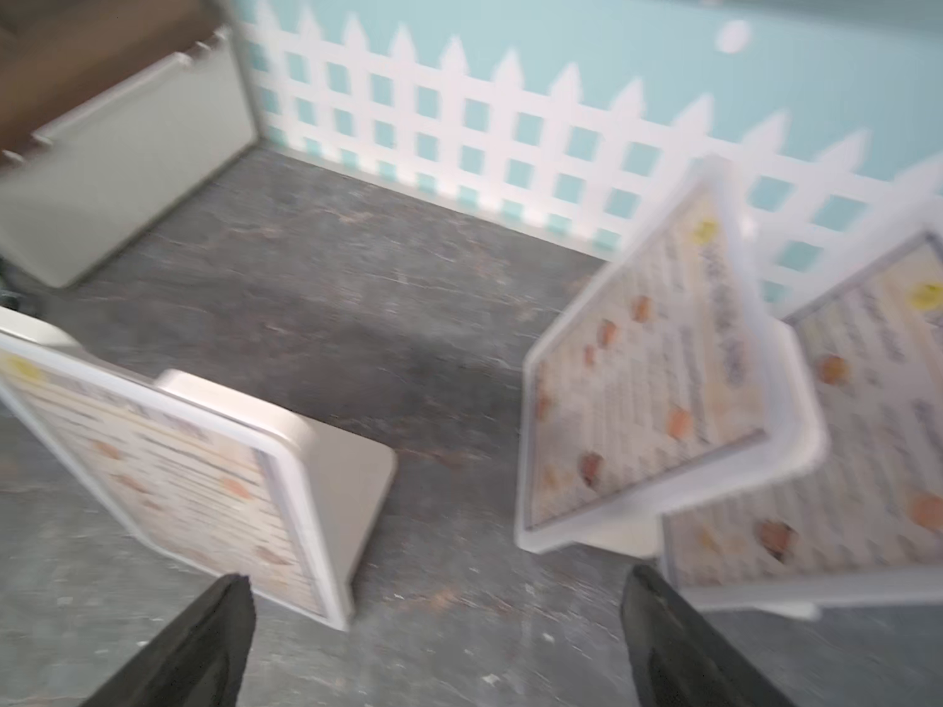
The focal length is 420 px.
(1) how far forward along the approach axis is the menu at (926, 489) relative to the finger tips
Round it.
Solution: 8 centimetres
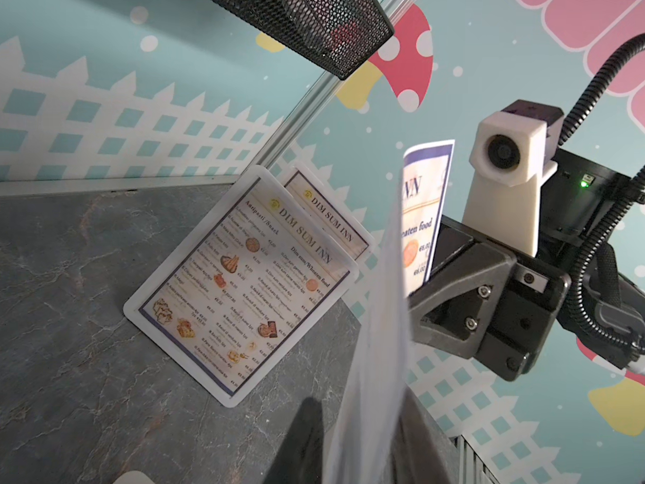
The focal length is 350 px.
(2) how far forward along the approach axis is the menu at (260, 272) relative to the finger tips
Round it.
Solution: 27 centimetres
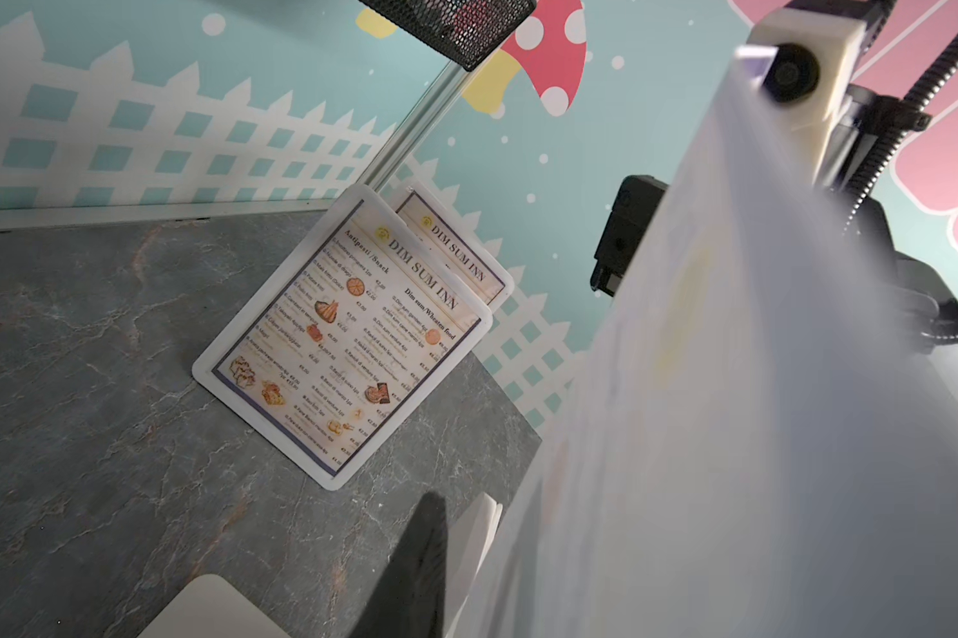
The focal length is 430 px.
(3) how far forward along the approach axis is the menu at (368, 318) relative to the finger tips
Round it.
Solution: 26 centimetres
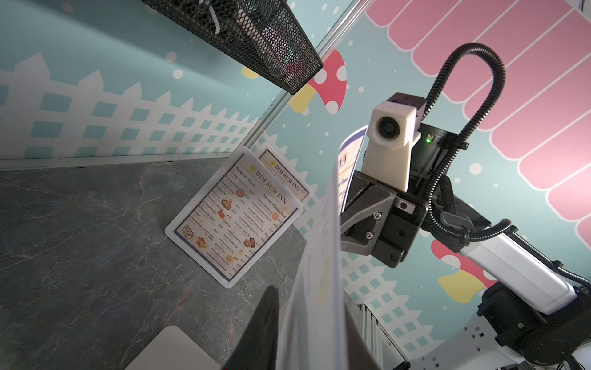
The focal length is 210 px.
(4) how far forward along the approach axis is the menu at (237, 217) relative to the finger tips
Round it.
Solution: 26 centimetres
